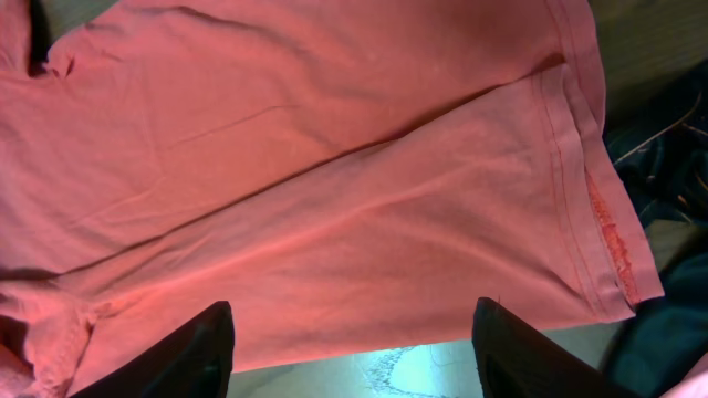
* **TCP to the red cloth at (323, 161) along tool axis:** 18.9 centimetres.
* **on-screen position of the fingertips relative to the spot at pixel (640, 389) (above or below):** Above.
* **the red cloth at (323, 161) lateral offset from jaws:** 2.2 centimetres to the left.
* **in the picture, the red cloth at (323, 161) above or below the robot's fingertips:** Above.
